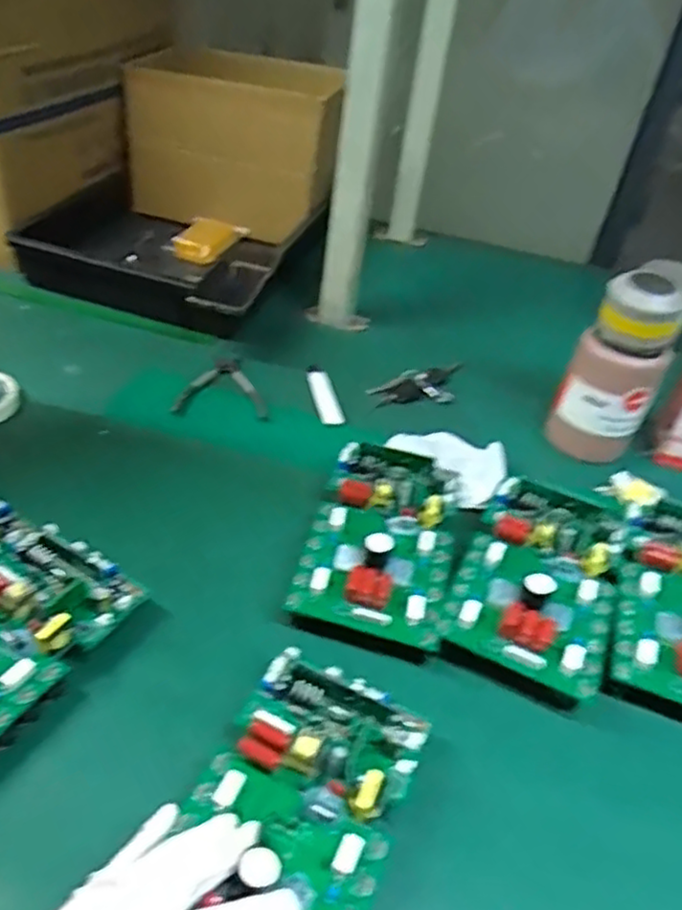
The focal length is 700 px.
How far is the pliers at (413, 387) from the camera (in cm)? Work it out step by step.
Edge pixels: (366, 393), (460, 366)
Real size across the line of sight ≈ 12.4 cm
Size in pixels = √((460 − 366)² + (393 − 366)²) = 98 px
Distance = focal length × real size / size in pixels = 700 × 12.4 / 98 = 88.6 cm
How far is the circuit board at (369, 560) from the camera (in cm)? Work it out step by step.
Edge pixels: (410, 452), (358, 634)
Real size across the line of sight ≈ 17.3 cm
Size in pixels = √((410 − 358)² + (634 − 452)²) = 189 px
Distance = focal length × real size / size in pixels = 700 × 17.3 / 189 = 64.1 cm
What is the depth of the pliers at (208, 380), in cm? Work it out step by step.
Edge pixels: (171, 407), (267, 414)
Real size across the line of sight ≈ 11.8 cm
Size in pixels = √((267 − 171)² + (414 − 407)²) = 96 px
Distance = focal length × real size / size in pixels = 700 × 11.8 / 96 = 86.0 cm
